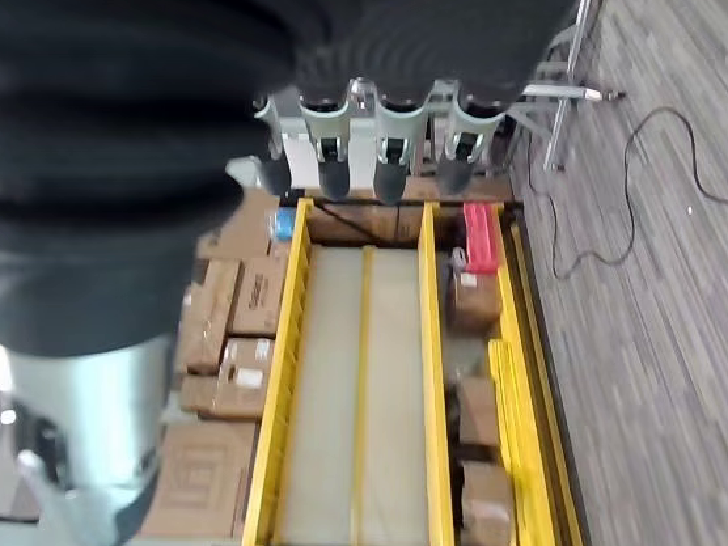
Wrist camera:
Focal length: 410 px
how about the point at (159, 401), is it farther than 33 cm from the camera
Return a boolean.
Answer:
false
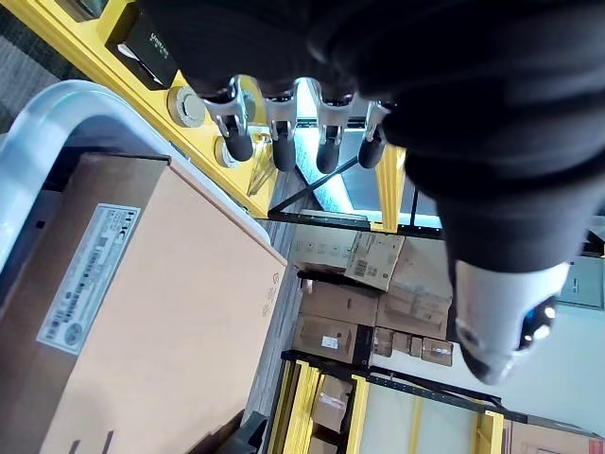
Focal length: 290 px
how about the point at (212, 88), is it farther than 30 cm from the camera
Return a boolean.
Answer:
false
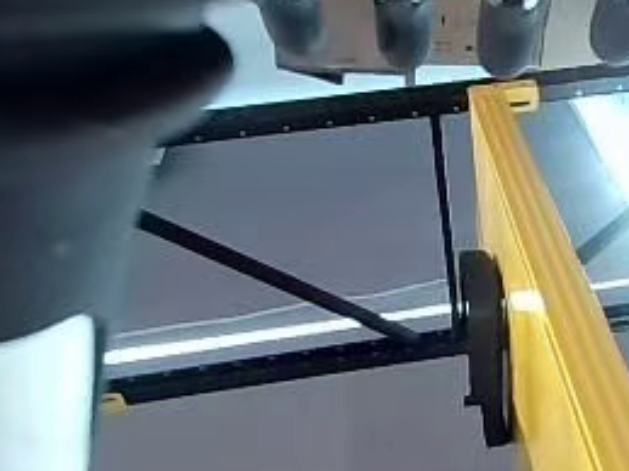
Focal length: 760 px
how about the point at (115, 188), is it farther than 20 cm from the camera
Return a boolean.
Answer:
false
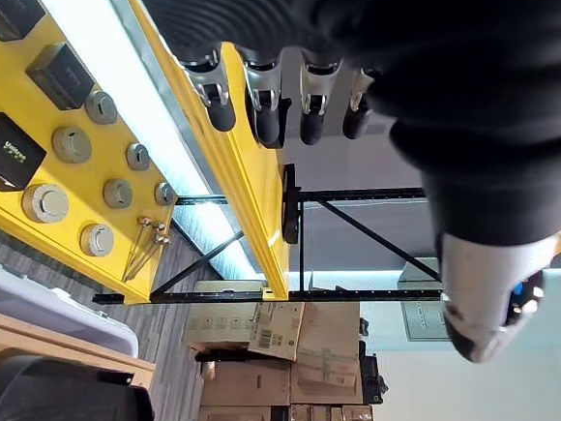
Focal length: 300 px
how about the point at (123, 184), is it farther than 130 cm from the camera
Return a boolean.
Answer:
false
